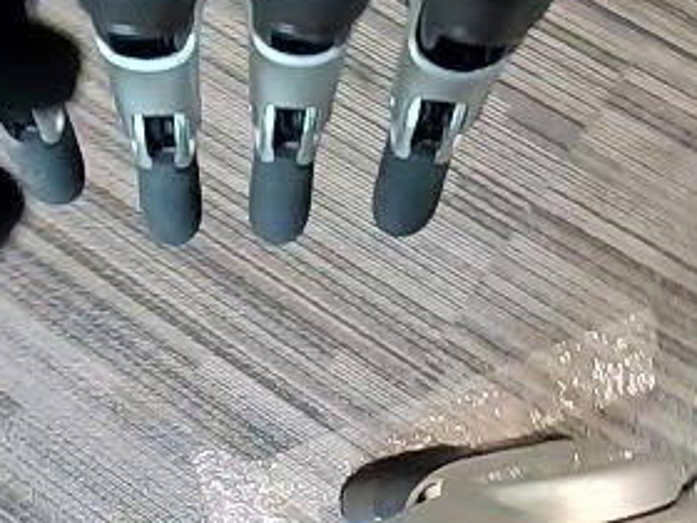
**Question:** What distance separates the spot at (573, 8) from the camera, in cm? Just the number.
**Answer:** 62.6

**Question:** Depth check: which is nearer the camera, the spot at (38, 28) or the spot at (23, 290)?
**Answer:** spot at (38, 28)

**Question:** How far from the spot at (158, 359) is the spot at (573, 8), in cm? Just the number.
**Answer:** 40.4

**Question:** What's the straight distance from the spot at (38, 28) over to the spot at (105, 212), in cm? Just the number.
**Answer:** 58.6

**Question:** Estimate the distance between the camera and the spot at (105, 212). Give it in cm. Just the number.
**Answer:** 61.7

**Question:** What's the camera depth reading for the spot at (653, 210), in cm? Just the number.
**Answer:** 59.4

